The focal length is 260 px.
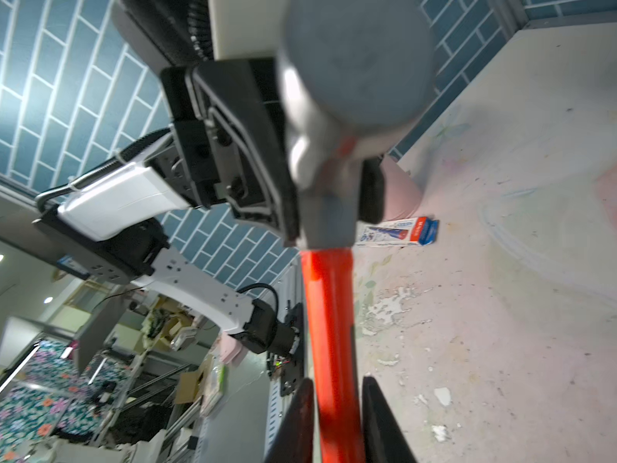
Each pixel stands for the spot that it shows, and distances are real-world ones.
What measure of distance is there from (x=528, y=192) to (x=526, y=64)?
275mm

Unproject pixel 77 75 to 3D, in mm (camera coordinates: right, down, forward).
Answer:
(-481, -305, 605)

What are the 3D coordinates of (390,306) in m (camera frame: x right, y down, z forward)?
(0.139, 0.117, 0.422)

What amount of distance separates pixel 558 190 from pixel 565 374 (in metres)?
0.200

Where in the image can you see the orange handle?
(328, 312)

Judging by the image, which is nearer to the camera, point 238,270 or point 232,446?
point 232,446

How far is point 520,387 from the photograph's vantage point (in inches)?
9.10

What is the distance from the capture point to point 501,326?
0.271 meters

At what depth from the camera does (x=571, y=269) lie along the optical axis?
24.2cm

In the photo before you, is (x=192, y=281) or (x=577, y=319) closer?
(x=577, y=319)

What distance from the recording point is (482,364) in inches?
10.61

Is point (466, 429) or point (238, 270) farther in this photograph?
point (238, 270)

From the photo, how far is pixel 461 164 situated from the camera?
44.7 centimetres

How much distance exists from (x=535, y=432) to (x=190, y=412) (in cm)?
97.5

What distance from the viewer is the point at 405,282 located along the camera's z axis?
0.419 meters

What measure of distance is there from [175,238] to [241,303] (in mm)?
431

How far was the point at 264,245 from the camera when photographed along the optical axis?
32.99 inches

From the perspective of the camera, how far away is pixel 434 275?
1.247ft

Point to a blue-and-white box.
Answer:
(398, 232)
